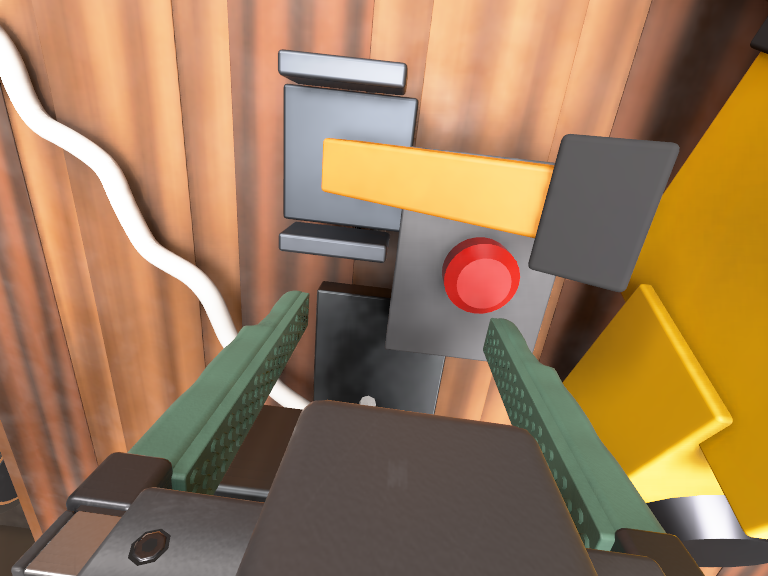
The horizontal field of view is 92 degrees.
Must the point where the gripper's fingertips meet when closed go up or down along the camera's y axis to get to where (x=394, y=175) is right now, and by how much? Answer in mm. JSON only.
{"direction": "up", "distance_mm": 61}

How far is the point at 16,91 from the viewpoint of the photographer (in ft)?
0.750

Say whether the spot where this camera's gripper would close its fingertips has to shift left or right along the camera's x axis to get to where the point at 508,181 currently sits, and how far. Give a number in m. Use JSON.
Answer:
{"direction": "right", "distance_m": 0.037}

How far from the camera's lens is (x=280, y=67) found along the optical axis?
0.158m

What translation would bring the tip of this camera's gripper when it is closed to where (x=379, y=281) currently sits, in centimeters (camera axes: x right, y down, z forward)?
(-1.0, -2.0, 11.1)

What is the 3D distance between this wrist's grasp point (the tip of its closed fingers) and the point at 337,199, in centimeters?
8.3

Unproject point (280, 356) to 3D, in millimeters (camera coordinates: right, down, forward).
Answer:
(-36, 24, 129)

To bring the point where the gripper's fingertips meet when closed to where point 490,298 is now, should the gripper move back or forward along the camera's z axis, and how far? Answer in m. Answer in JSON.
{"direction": "forward", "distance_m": 0.027}

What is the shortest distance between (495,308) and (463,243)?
0.039 m

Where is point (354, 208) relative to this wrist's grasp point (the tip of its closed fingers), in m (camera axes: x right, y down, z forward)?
(-0.023, -0.060, 0.041)

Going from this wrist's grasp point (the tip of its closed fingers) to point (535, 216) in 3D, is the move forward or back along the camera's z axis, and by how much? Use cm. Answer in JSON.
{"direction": "back", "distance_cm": 4.3}

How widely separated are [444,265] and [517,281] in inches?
1.55

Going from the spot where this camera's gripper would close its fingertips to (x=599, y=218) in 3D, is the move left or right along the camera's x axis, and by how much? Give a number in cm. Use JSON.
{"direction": "right", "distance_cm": 5.9}

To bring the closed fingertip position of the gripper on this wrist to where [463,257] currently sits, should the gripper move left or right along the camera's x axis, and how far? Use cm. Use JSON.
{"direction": "right", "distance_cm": 3.5}

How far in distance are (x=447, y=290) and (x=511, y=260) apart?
0.119 feet

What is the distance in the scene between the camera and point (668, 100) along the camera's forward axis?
0.726 feet

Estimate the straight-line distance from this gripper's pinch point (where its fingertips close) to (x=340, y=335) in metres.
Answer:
0.116

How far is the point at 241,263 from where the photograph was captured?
0.277 m

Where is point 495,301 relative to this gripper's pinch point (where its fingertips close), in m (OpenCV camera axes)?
(0.053, -0.008, 0.027)

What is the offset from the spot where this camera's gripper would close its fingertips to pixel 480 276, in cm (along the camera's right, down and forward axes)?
(4.4, -2.1, 2.3)
